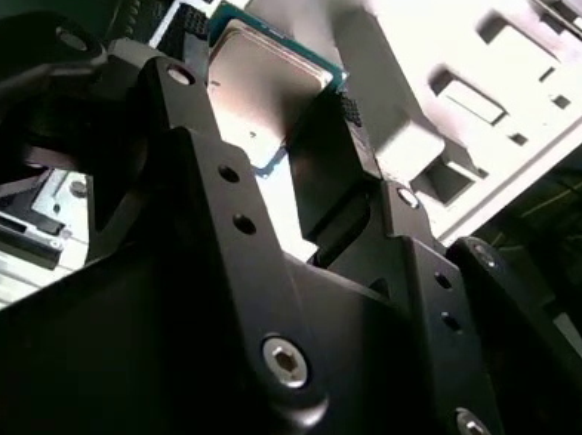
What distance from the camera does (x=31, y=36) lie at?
97 mm

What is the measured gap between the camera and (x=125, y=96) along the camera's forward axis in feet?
0.35

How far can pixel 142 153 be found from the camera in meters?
0.11

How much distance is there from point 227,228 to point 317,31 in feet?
1.10

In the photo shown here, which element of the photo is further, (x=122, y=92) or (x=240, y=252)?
(x=122, y=92)

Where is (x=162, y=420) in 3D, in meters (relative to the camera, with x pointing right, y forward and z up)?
(-0.014, 0.064, -0.022)

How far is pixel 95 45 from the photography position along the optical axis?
4.18 inches

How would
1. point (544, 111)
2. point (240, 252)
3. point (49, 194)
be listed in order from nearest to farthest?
1. point (240, 252)
2. point (49, 194)
3. point (544, 111)

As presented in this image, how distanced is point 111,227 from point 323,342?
0.04 m

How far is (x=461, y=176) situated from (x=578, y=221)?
1446 millimetres

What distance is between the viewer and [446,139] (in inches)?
18.02

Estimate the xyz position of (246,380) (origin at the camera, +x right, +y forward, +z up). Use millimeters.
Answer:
(-5, 64, -18)

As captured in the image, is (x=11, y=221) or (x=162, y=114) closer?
(x=162, y=114)

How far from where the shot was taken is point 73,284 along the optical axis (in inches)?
2.79

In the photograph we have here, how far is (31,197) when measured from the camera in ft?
0.83

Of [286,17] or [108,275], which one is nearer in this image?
[108,275]

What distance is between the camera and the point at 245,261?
0.08 meters

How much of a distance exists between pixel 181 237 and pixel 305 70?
7.9cm

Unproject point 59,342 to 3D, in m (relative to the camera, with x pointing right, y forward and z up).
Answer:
(-0.025, 0.063, -0.014)

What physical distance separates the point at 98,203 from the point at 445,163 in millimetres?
392

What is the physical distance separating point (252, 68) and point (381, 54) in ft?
0.72

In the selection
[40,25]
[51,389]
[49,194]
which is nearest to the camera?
[51,389]

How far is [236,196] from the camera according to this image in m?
0.09
